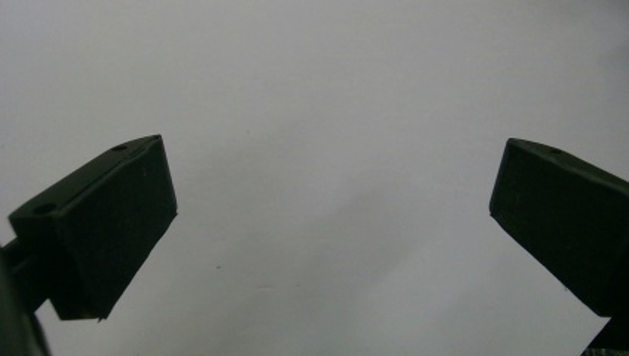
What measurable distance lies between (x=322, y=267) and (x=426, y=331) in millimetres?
57

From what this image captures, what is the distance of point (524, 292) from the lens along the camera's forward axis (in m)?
0.165

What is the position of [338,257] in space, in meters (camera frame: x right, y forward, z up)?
(0.013, 0.168, -0.041)

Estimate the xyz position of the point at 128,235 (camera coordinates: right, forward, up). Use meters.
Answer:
(-0.041, 0.071, -0.013)

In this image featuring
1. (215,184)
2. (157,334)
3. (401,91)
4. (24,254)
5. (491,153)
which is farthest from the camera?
(401,91)

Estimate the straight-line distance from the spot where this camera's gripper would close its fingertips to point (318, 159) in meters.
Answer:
0.092

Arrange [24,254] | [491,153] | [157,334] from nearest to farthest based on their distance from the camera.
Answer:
[24,254] → [157,334] → [491,153]

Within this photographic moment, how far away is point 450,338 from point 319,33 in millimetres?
234

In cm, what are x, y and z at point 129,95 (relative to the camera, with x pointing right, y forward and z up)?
(-12.4, 21.5, 5.6)

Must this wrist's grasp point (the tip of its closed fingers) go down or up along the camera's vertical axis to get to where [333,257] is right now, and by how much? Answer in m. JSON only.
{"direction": "down", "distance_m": 0.046}

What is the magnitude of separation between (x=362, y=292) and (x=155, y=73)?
0.662ft

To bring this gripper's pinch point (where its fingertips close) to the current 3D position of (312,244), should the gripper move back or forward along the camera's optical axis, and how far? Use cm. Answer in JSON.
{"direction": "forward", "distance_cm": 6.3}

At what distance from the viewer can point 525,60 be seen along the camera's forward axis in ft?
0.869

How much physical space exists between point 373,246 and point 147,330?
0.114 meters

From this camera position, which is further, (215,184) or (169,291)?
(215,184)

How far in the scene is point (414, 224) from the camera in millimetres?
180

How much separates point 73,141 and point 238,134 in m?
0.098

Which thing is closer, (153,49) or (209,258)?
(209,258)

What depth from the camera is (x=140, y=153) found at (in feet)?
0.248

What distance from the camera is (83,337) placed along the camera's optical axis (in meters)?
0.140

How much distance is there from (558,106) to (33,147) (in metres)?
0.354

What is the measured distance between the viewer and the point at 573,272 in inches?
2.69

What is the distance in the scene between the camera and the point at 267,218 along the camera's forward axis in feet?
0.578

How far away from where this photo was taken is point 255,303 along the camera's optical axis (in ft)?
0.501

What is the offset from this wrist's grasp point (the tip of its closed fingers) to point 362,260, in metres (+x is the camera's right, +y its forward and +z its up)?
(0.020, 0.060, -0.047)

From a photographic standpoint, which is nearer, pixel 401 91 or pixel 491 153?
pixel 491 153

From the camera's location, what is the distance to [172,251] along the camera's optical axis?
6.41 inches
